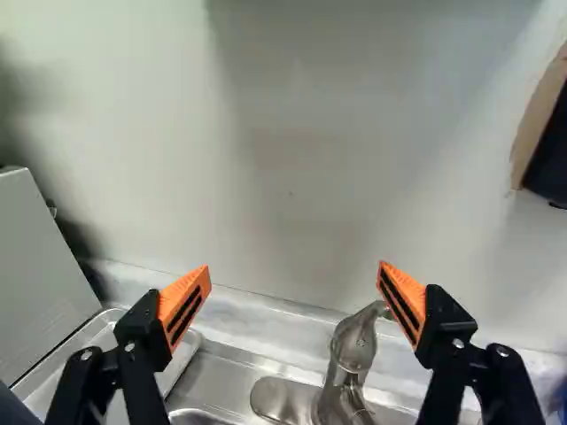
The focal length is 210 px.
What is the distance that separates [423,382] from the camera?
1.130ft

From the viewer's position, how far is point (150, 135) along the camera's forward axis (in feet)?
0.98

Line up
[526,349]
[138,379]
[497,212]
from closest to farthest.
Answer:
[138,379], [497,212], [526,349]

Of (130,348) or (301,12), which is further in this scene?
(301,12)

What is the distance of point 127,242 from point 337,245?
41.1 cm

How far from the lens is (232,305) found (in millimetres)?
388

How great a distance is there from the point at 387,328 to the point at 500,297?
0.16 metres

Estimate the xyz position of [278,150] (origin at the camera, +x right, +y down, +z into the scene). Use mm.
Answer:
(-16, -88, 265)

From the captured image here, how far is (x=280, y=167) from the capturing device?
10.82 inches

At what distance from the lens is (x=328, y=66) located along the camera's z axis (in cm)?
21.4

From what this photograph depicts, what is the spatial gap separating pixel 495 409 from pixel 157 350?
161 mm

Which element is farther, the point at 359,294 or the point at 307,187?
the point at 359,294

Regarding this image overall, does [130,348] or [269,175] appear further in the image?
[269,175]

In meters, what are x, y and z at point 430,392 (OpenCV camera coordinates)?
(0.056, 0.070, 0.084)

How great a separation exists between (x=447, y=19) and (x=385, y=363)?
45.0cm

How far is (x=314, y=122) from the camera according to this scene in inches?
9.49

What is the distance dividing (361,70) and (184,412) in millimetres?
509

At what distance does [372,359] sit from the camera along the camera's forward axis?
0.732ft

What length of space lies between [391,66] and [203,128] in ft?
0.74

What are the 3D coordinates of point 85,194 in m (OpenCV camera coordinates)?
(-0.384, -0.048, 0.388)

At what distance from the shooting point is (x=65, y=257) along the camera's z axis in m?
0.35

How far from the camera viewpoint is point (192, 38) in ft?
0.76

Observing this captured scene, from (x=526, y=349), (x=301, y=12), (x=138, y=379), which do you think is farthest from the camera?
(x=526, y=349)
